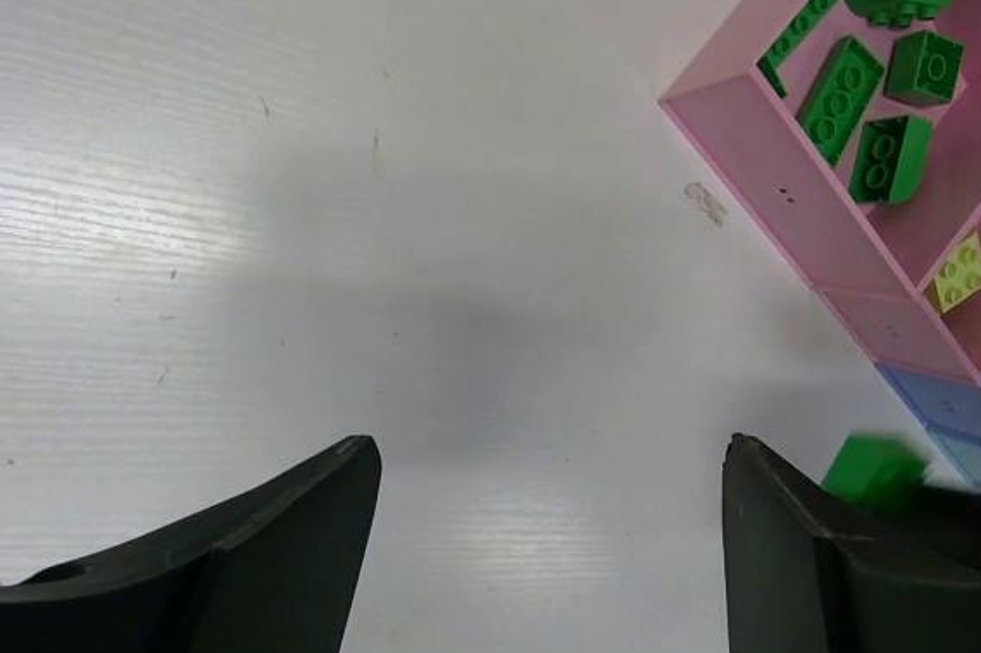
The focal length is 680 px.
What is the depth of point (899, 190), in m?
0.369
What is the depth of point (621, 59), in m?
0.332
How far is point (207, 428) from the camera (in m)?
0.294
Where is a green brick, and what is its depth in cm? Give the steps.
Pixel: (893, 149)
Opposite edges: (882, 202), (900, 118)
Span in pixels = √((900 - 882)² + (202 - 118)²) = 86 px
True span ≈ 4.7 cm
Depth = focal length × true span / span in pixels = 680 × 4.7 / 86 = 37.2 cm
